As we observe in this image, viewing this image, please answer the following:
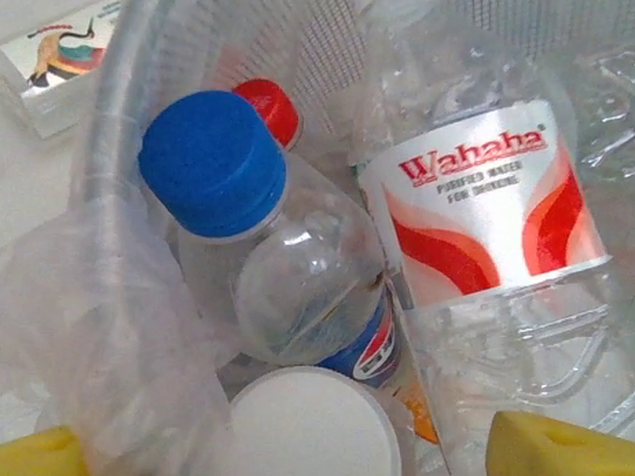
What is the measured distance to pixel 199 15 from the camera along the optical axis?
13.9 cm

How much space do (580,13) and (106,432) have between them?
221 millimetres

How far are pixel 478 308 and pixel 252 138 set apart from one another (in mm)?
76

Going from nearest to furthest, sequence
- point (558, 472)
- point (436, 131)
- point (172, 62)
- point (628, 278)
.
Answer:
point (558, 472) → point (172, 62) → point (436, 131) → point (628, 278)

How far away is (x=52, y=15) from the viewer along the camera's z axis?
39.6 centimetres

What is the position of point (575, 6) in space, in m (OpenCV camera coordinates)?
(0.100, -0.090, 0.211)

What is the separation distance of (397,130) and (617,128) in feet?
0.369

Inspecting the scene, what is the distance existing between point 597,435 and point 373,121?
111 mm

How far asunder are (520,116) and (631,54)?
9.7 cm

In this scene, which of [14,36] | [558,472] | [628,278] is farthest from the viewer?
[14,36]

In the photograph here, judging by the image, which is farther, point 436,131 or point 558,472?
point 436,131

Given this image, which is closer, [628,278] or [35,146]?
[628,278]

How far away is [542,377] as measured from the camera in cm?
14.5

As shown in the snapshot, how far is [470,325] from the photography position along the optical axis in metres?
0.148

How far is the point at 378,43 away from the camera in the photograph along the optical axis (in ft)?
0.572

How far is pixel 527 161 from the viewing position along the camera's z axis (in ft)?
0.488

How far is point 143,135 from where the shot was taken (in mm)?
119

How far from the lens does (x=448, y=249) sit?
0.489ft

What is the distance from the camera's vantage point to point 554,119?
0.521 ft

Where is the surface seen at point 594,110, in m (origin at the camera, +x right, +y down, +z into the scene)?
(0.111, -0.051, 0.218)

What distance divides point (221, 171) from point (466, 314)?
7.7 cm

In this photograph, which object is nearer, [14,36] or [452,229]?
[452,229]

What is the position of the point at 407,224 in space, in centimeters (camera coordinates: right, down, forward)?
(2.6, -0.4, 15.5)
